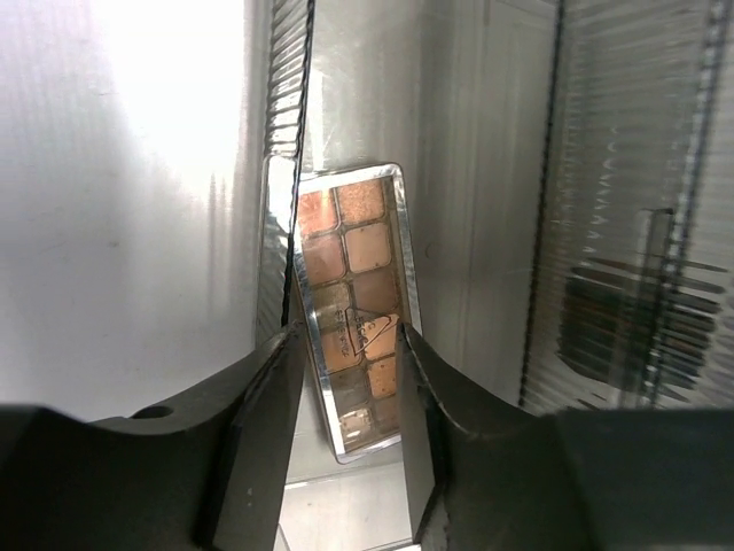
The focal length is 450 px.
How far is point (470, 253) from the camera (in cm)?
22.5
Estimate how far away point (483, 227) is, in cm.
22.5
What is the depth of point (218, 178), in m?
0.170
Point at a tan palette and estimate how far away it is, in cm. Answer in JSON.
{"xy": [350, 247], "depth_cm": 18.3}
